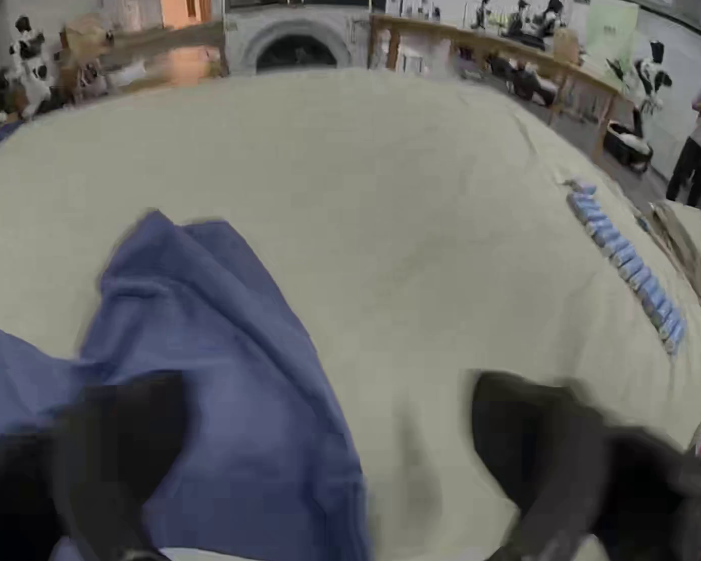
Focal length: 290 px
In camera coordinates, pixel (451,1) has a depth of 4113 mm.
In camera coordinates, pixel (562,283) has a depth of 231 mm.
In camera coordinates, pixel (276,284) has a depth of 203 mm.
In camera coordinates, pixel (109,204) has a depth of 244 mm.
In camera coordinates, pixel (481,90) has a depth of 644 mm.
